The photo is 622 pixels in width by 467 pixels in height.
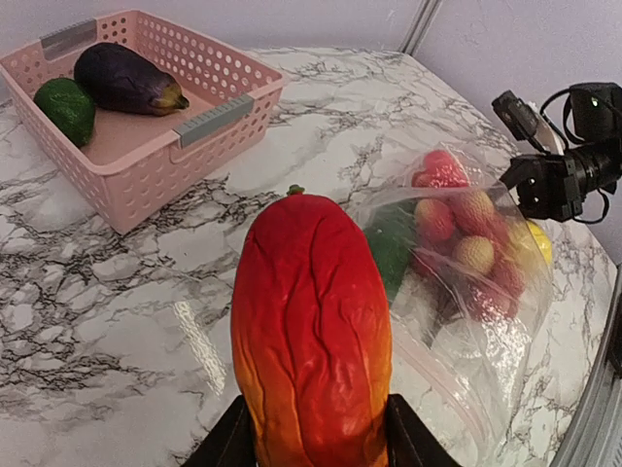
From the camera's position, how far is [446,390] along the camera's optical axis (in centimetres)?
23.3

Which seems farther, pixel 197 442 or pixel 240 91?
pixel 240 91

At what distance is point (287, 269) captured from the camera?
0.280ft

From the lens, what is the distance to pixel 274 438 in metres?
0.072

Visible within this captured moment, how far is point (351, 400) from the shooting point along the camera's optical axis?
0.073 m

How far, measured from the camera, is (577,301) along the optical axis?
1.197 ft

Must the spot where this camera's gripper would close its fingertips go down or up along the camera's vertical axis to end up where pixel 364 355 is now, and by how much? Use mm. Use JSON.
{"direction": "up", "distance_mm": 24}

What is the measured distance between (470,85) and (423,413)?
719 mm

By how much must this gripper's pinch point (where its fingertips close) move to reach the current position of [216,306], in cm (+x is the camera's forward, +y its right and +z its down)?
(13.9, -7.6, -0.4)

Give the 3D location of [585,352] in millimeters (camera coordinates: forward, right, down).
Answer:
(311, 351, 147)

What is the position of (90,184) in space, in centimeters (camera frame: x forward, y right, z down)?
(20.0, -16.6, -4.1)

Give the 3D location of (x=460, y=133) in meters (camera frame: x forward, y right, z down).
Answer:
(0.519, 0.251, -0.186)

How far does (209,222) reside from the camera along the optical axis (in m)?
0.271

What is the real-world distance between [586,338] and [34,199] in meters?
0.662

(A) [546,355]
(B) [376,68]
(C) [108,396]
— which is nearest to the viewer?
(C) [108,396]

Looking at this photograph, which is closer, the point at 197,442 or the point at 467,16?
the point at 197,442

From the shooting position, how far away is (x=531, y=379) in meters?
0.267

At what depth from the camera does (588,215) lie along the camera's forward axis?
513 mm

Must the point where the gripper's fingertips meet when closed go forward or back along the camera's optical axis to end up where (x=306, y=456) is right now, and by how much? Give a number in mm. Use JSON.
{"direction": "back", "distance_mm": 24}

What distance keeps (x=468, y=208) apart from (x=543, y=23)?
1.884 ft

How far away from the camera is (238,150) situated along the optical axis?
0.321 meters

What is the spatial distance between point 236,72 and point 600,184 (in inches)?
16.97

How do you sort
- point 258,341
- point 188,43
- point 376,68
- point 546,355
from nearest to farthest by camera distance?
point 258,341
point 546,355
point 188,43
point 376,68

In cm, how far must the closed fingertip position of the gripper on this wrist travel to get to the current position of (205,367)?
13.9

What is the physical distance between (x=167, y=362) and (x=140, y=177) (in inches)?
5.16

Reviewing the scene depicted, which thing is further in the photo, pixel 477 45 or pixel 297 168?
pixel 477 45

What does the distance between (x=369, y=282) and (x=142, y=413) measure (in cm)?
18.3
